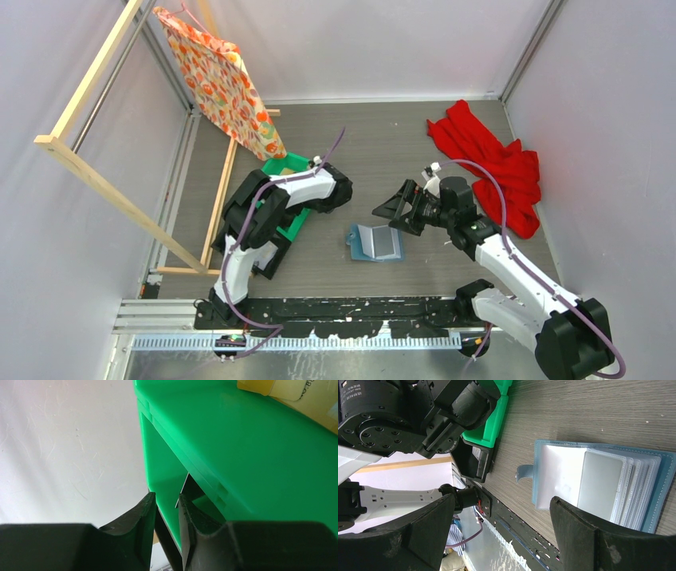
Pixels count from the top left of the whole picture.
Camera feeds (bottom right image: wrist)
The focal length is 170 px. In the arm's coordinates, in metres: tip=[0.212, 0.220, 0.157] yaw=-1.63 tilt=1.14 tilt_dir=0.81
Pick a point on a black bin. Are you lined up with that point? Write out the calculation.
Black bin: pixel (473, 465)
Going straight down, the gripper lands at: (586, 479)
Gap right in the picture ≈ -0.359 m
Gap up in the picture ≈ -0.034 m (as if seen from straight overhead; perspective puts the point's pixel above the landing spot)
Picture right, in the arm's axes = (cos(yaw), sin(yaw)) = (cos(-1.63), sin(-1.63)) = (-0.059, -0.998)
Picture up, in the arm's axes = (-sin(yaw), cos(yaw)) = (0.998, -0.059)
Move = gap right · picture right + gap up · picture up = -0.359 · (-0.059, -0.998) + (-0.034) · (0.998, -0.059) = (-0.013, 0.360) m
Goal = tip + move = (0.212, 0.220) + (-0.013, 0.360) = (0.199, 0.580) m
Length of the move = √((-0.013)² + 0.360²) = 0.360 m
Lined up (within 0.02 m)? 0.360 ≥ 0.02, so no
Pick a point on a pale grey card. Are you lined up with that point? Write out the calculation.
Pale grey card: pixel (601, 483)
Going straight down, the gripper lands at: (586, 479)
Gap right in the picture ≈ 0.021 m
Gap up in the picture ≈ 0.002 m
Picture right, in the arm's axes = (cos(yaw), sin(yaw)) = (cos(-1.63), sin(-1.63)) = (-0.059, -0.998)
Picture up, in the arm's axes = (-sin(yaw), cos(yaw)) = (0.998, -0.059)
Move = gap right · picture right + gap up · picture up = 0.021 · (-0.059, -0.998) + 0.002 · (0.998, -0.059) = (0.001, -0.021) m
Goal = tip + move = (0.212, 0.220) + (0.001, -0.021) = (0.213, 0.199) m
Length of the move = √(0.001² + (-0.021)²) = 0.021 m
Lined up (within 0.02 m)? 0.021 ≥ 0.02, so no
